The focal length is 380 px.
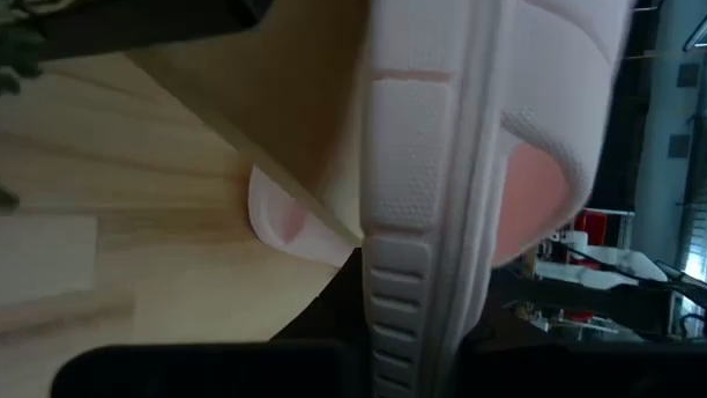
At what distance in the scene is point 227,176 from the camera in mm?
298

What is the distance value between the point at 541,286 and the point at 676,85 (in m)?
4.467

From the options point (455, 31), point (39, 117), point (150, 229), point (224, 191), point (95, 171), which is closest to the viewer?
point (455, 31)

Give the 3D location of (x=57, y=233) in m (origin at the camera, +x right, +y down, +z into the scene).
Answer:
(-0.160, 0.018, 0.201)

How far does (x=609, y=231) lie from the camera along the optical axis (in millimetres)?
3690

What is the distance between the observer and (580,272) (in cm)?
202.4

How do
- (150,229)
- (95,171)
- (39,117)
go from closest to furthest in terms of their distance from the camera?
(39,117), (95,171), (150,229)

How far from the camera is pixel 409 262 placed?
0.237 ft

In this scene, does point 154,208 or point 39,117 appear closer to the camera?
point 39,117

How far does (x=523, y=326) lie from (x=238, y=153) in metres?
0.280

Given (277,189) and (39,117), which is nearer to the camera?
(39,117)

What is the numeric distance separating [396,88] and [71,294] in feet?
0.757

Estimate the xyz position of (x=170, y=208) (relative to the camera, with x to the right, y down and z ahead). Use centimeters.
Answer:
(-12.6, 0.7, 25.8)

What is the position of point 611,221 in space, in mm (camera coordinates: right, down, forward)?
(2577, 225, 3686)

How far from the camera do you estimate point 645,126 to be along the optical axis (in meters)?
3.785

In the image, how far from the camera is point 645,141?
12.398ft

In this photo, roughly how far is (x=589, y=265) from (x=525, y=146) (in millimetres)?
2381

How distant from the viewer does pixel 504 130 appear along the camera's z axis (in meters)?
0.069

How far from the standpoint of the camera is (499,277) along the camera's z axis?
2.046ft

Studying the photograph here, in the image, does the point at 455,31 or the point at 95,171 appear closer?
the point at 455,31

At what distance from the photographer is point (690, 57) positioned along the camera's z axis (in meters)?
3.710

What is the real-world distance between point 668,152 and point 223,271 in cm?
478.0

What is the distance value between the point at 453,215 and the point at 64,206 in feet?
0.726
